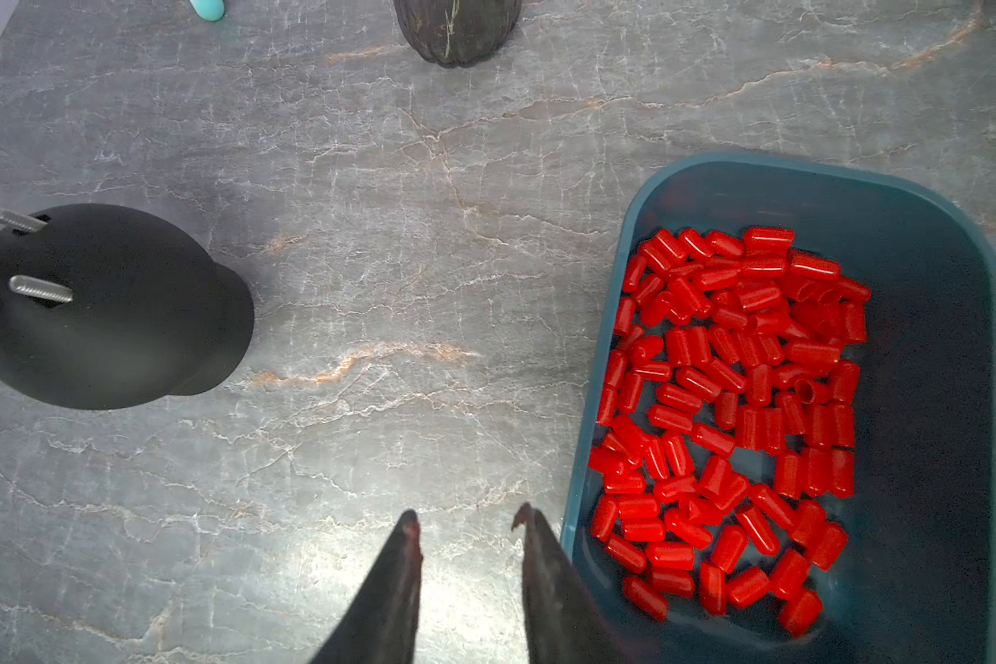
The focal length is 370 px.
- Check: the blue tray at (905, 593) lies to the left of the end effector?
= no
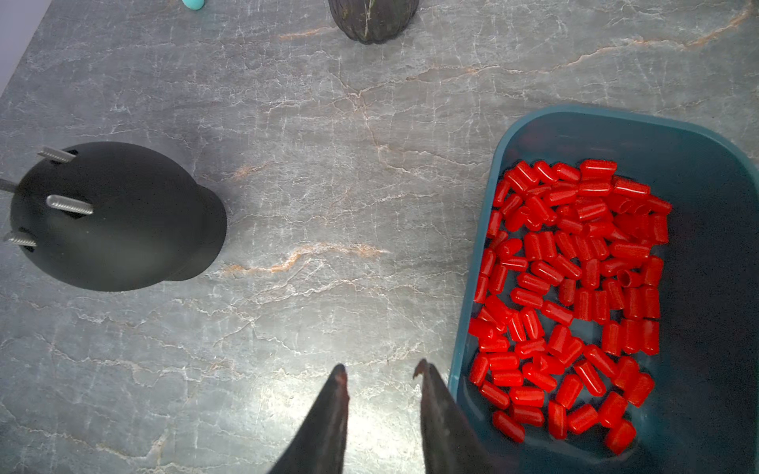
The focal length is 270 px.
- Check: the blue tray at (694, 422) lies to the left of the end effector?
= no
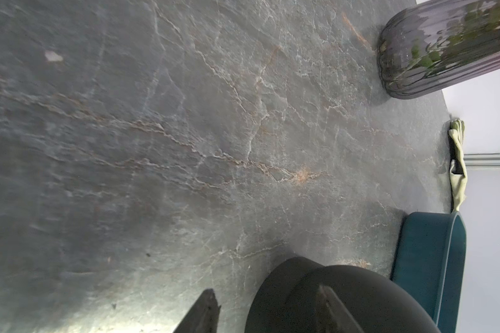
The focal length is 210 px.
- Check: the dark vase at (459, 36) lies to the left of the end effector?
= no
